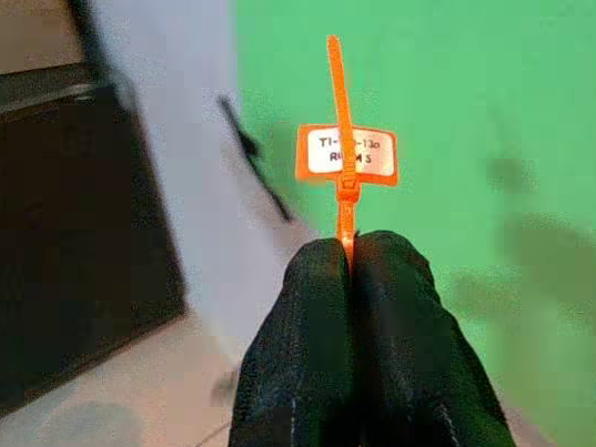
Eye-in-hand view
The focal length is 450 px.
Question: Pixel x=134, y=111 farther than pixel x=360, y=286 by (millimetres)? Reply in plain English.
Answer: I'd say 582 mm.

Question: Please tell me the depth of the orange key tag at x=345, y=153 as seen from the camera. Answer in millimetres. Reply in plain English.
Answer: It's roughly 119 mm from the lens.

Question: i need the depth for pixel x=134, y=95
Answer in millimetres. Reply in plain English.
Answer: 648 mm.

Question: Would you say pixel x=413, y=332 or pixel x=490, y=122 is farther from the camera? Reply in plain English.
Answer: Pixel x=490, y=122 is more distant.

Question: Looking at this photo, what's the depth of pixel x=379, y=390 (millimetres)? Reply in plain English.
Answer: Maybe 62 mm.

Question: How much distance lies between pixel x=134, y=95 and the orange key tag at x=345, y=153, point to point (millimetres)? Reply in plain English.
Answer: I'd say 608 mm.

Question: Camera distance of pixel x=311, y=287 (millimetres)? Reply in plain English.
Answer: Its depth is about 73 mm.

